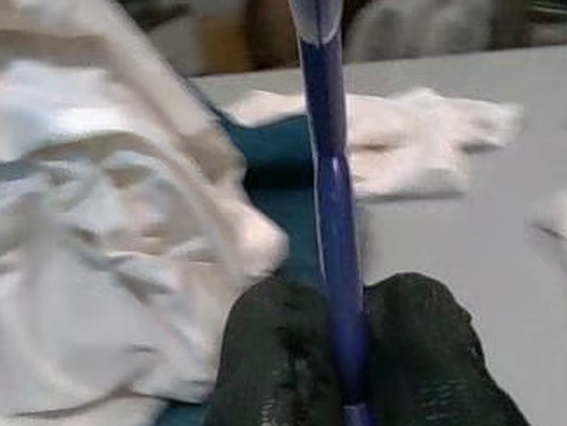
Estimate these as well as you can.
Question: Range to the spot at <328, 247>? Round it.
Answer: 4 in

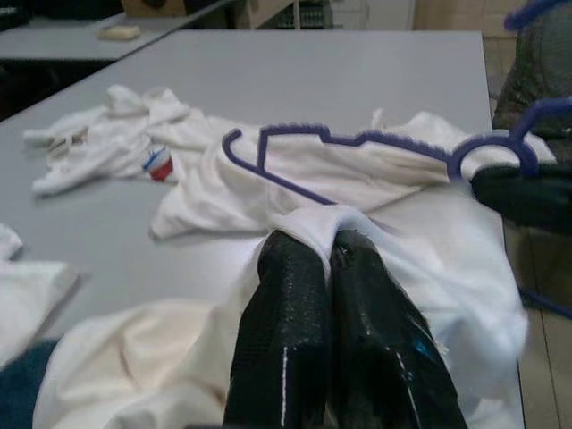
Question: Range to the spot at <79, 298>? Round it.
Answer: 12 in

